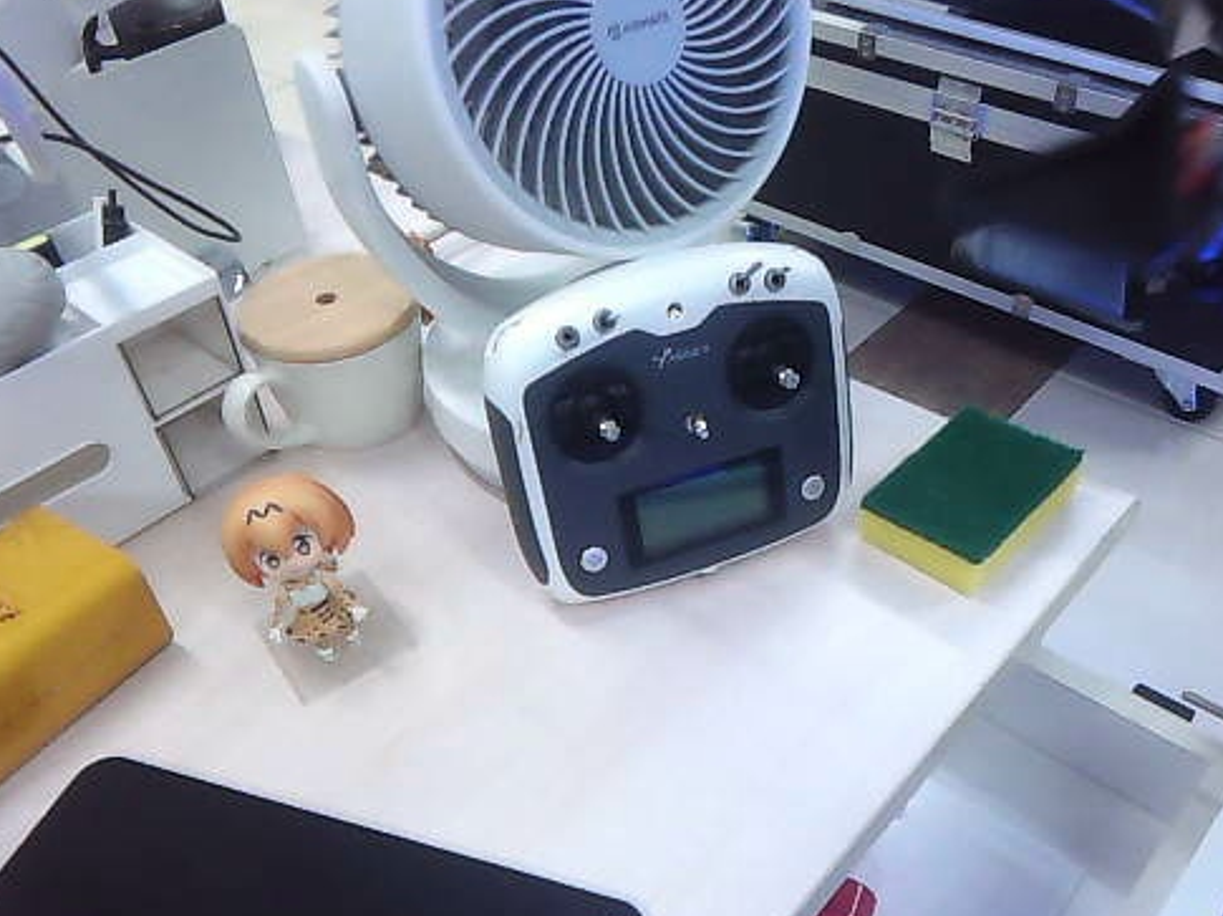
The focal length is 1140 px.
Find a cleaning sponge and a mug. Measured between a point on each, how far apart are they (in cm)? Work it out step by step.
Cleaning sponge: pixel (969, 498), depth ~ 58.1 cm
Mug: pixel (359, 399), depth ~ 66.2 cm
Gap across the image ~ 33.5 cm
Depth gap = 66.2 - 58.1 = 8.1 cm
Distance = sqrt(gap across the image**2 + depth gap**2) = sqrt(33.5**2 + 8.1**2) = 34.5 cm
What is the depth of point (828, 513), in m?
0.591
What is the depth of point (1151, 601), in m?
1.599
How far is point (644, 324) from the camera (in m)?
0.507
